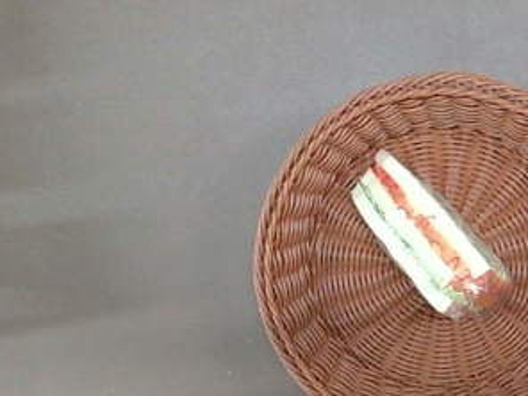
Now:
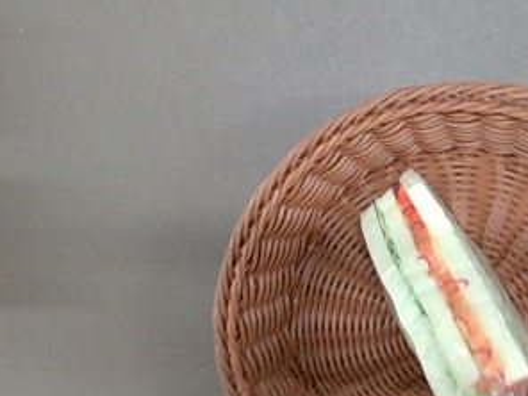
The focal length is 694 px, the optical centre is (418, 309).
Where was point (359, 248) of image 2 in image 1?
[354, 218]
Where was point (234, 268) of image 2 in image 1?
[264, 245]
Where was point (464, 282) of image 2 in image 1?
[433, 217]
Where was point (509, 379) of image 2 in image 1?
[475, 273]
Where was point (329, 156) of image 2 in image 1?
[319, 149]
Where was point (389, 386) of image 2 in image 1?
[397, 322]
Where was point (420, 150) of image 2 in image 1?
[386, 136]
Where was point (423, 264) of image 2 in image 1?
[401, 212]
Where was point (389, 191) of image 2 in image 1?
[369, 170]
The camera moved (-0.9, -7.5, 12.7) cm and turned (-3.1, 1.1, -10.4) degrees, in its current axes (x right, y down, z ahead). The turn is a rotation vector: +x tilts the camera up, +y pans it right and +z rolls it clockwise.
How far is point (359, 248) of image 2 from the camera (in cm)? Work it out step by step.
In image 1: (354, 218)
Lens distortion: small
Corrected for the turn = (354, 218) rotated by (3.1, -1.1, 10.4) degrees = (361, 168)
Parallax in y = 168 − 248 = -80 px
Pixels from centre = 168 − 309 = -141 px
Depth = (focal length × move down − pixels from centre × move ahead) ÷ parallax = (694 × (-7.5) − (-141) × 12.7) ÷ (-80) = (-5205 − (-1790.7)) ÷ (-80) = -3414.3 ÷ (-80) = 42.7 cm
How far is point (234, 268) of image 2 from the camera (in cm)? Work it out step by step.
In image 1: (264, 245)
Lens distortion: small
Corrected for the turn = (264, 245) rotated by (3.1, -1.1, 10.4) degrees = (267, 178)
Parallax in y = 178 − 268 = -90 px
Pixels from centre = 178 − 309 = -131 px
Depth = (focal length × move down − pixels from centre × move ahead) ÷ parallax = (694 × (-7.5) − (-131) × 12.7) ÷ (-90) = (-5205 − (-1663.7)) ÷ (-90) = -3541.3 ÷ (-90) = 39.3 cm
